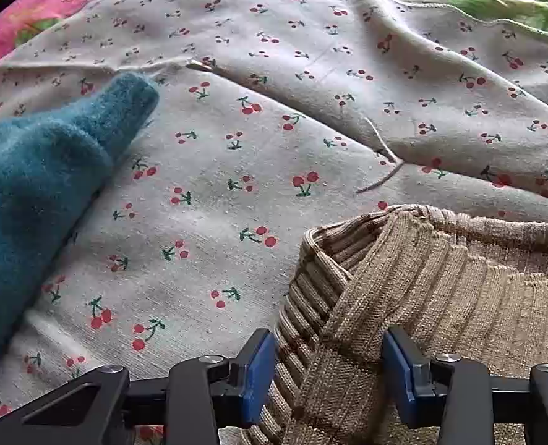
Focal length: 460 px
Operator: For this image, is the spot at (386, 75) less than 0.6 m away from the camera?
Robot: yes
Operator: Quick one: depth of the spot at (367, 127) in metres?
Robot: 0.280
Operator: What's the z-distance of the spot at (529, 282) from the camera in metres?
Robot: 0.181
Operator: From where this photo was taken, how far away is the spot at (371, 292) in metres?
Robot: 0.174
